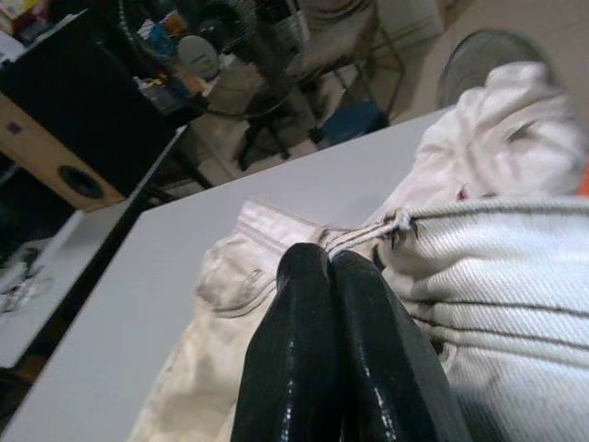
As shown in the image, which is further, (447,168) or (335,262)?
(447,168)

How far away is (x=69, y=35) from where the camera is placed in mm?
846

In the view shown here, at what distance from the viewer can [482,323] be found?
78 millimetres

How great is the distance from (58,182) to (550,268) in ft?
3.528

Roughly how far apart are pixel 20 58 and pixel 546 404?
1022 mm

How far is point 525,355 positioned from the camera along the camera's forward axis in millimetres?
70

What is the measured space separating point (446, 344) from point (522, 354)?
19 millimetres

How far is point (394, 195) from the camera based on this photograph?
363 millimetres

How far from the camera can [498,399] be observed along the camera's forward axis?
0.070 metres

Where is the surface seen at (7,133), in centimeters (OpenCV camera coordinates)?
(-65.7, -20.0, 83.3)

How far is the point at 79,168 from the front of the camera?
33.77 inches

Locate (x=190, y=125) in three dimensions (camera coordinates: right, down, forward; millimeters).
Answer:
(-302, -268, 1041)

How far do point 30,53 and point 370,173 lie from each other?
0.801 meters

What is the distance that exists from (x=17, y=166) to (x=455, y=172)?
1061 millimetres

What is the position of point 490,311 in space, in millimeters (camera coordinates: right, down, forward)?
(40, 19, 77)

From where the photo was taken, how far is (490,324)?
7.7 cm

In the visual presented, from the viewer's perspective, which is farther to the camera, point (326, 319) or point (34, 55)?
point (34, 55)

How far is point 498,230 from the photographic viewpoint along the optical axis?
0.083 m

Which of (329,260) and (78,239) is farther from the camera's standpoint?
(78,239)

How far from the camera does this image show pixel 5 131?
0.829 metres

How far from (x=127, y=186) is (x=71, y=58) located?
1.020 feet

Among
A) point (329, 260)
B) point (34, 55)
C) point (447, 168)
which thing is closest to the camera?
point (329, 260)

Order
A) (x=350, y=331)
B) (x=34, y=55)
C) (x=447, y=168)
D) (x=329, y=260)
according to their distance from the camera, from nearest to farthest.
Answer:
1. (x=350, y=331)
2. (x=329, y=260)
3. (x=447, y=168)
4. (x=34, y=55)
